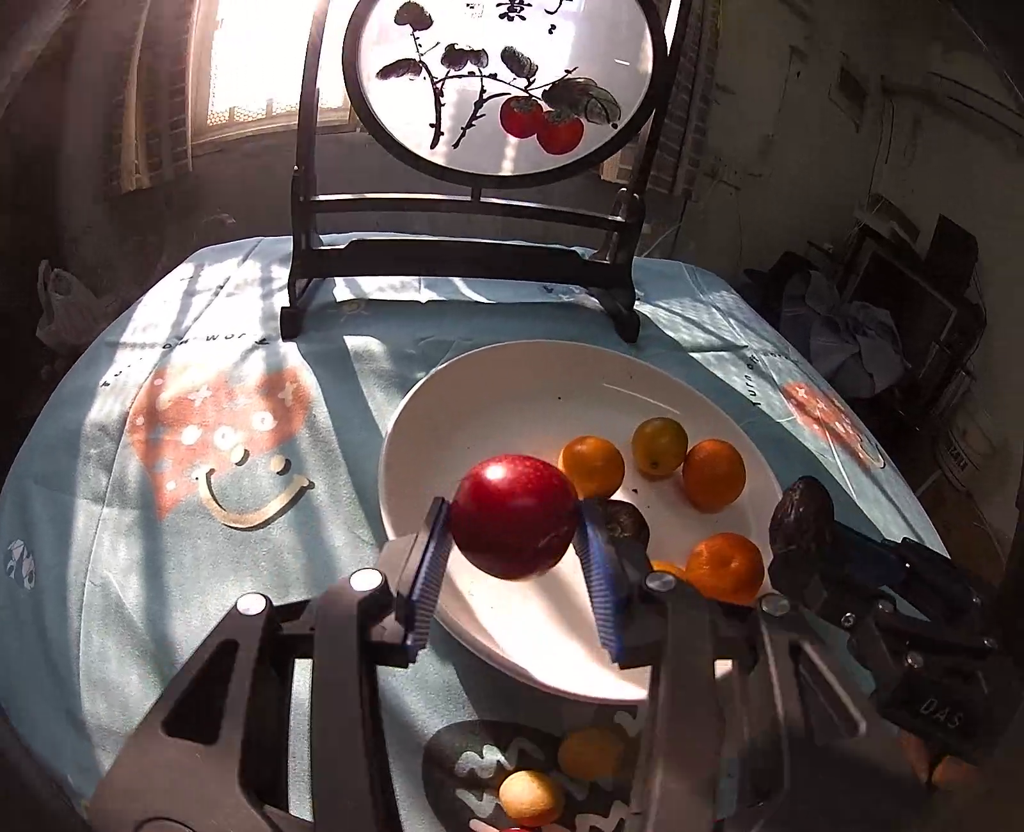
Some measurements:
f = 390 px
How wide must the gripper open to fit around the glossy red apple?
3.6cm.

What's the camera depth reading for the glossy red apple?
10.2cm.

